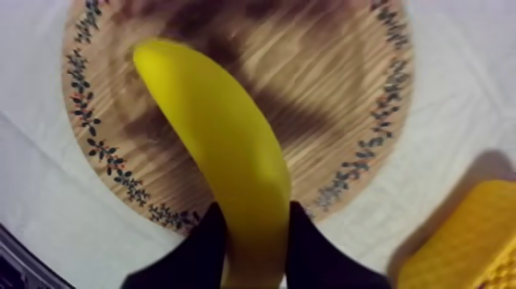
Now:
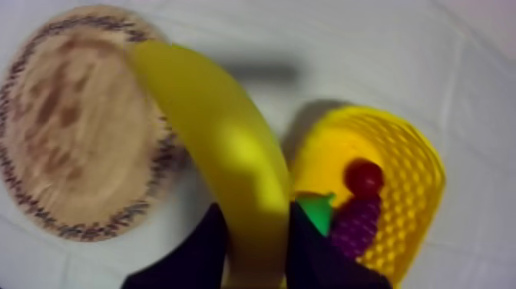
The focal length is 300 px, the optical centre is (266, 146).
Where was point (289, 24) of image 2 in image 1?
[503, 63]
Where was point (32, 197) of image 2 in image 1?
[115, 152]
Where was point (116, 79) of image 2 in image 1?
[323, 31]
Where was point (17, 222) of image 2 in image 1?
[72, 175]
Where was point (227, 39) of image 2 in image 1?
[456, 49]
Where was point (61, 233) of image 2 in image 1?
[152, 215]
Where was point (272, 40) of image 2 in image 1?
[488, 72]
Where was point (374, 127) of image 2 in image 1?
out of view
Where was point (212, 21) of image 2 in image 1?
[448, 20]
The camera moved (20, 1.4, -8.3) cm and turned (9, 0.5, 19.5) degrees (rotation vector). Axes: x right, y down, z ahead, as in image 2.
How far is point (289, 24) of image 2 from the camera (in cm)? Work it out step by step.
Same point in image 1: (503, 63)
Lens distortion: too large to triangulate
Estimated depth ≈ 35.6 cm
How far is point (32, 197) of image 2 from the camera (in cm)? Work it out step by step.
Same point in image 1: (115, 152)
Lens distortion: too large to triangulate
Estimated depth ≈ 30.9 cm
